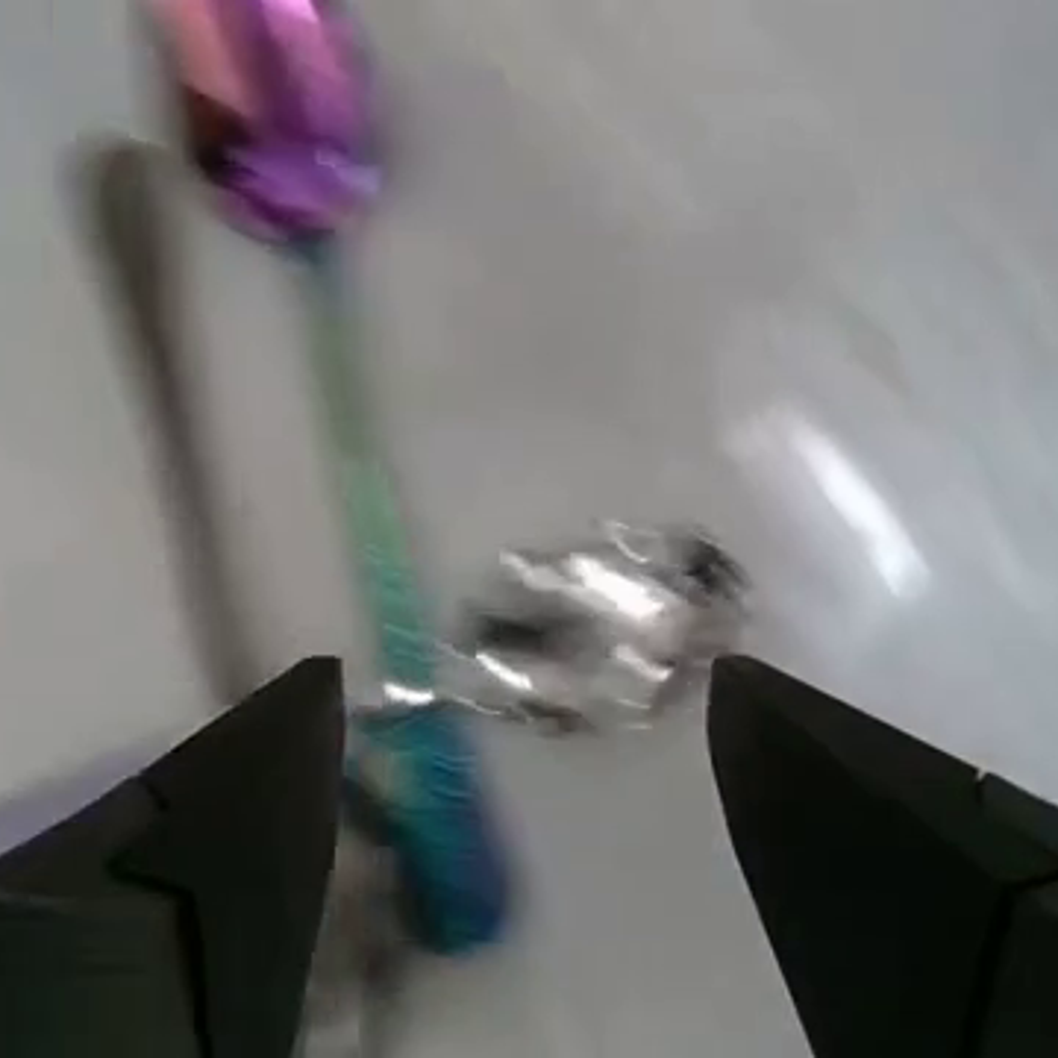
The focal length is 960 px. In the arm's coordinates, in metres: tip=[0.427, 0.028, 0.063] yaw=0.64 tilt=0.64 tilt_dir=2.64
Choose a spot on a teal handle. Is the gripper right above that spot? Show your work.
Teal handle: pixel (433, 789)
Spot straight below the gripper: (610, 714)
Error right in the image: about -0.032 m
Error up in the image: about -0.013 m
Image right, in the arm's axes = (cos(yaw), sin(yaw)) = (cos(0.64), sin(0.64)) = (0.802, 0.597)
Image up, in the arm's axes = (-sin(yaw), cos(yaw)) = (-0.597, 0.802)
Move = error right * image right + error up * image up = -0.032 * (0.802, 0.597) + (-0.013) * (-0.597, 0.802) = (-0.018, -0.030) m
Target = tip + move = (0.427, 0.028) + (-0.018, -0.030) = (0.409, -0.002) m
Distance to move = sqrt((-0.018)^2 + (-0.030)^2) = 0.035 m
Lined up (within 0.02 m)? 0.035 >= 0.02, so no
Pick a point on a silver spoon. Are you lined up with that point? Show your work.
Silver spoon: pixel (606, 636)
Spot straight below the gripper: (610, 714)
Error right in the image: about 0.000 m
Error up in the image: about 0.014 m
Image right, in the arm's axes = (cos(yaw), sin(yaw)) = (cos(0.64), sin(0.64)) = (0.802, 0.597)
Image up, in the arm's axes = (-sin(yaw), cos(yaw)) = (-0.597, 0.802)
Move = error right * image right + error up * image up = 0.000 * (0.802, 0.597) + 0.014 * (-0.597, 0.802) = (-0.008, 0.011) m
Target = tip + move = (0.427, 0.028) + (-0.008, 0.011) = (0.419, 0.039) m
Distance to move = sqrt((-0.008)^2 + 0.011^2) = 0.014 m
Lined up (within 0.02 m)? 0.014 < 0.02, so yes
